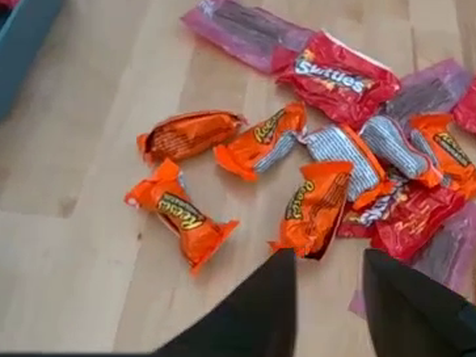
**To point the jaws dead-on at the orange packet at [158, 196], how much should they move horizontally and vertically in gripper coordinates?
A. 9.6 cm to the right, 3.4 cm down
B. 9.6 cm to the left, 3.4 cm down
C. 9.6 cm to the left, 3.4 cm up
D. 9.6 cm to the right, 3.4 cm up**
B

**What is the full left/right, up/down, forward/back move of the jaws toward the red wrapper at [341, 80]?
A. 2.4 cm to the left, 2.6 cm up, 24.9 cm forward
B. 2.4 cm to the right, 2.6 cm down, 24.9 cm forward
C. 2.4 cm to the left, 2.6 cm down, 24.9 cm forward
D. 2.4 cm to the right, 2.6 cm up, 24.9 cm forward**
D

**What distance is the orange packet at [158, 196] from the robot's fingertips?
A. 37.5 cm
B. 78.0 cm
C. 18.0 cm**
C

